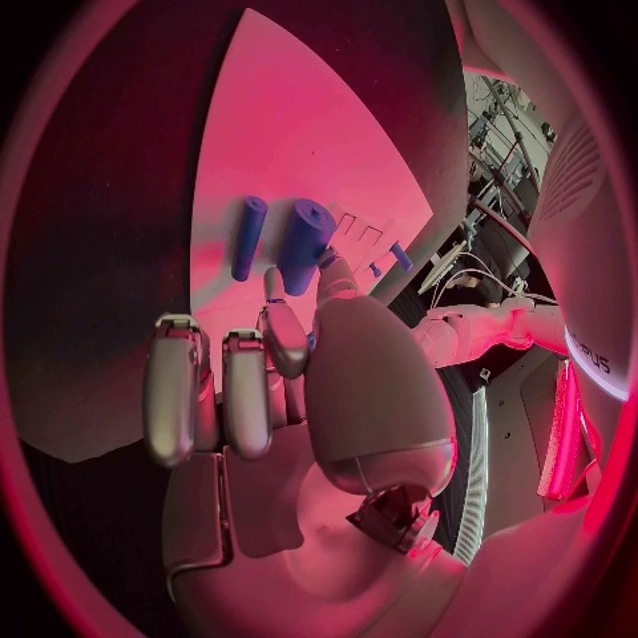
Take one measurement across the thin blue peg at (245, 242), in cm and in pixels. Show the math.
Actual size ≈ 4.9 cm
Endpoints: (235, 280), (257, 198)
Size in the image = √((257 − 235)² + (280 − 198)²) = 85 px
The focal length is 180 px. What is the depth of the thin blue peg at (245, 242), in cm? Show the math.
Depth = focal length × actual size / size in the image = 180 × 4.9 / 85 = 10.4 cm
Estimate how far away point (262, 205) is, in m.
0.10
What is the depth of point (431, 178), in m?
0.20
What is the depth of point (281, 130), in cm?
7.6
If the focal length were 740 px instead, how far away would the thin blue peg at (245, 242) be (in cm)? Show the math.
Depth = focal length × actual size / size in the image = 740 × 4.9 / 85 = 42.7 cm
